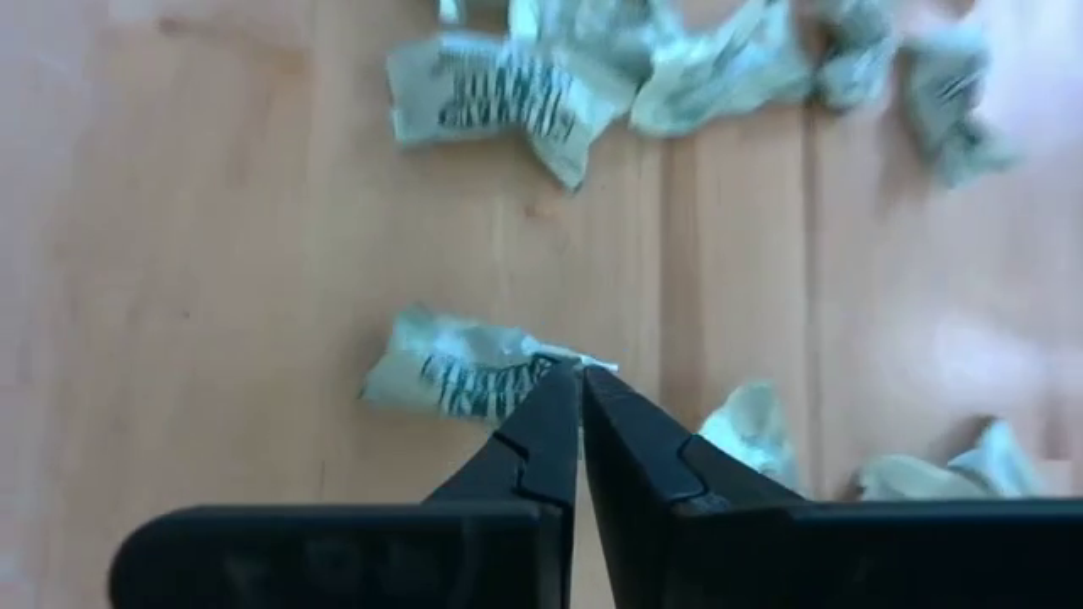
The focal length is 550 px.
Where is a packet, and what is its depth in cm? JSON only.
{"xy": [483, 85], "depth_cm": 12.2}
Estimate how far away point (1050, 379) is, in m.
0.164
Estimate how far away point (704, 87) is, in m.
0.141
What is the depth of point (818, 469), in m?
0.145
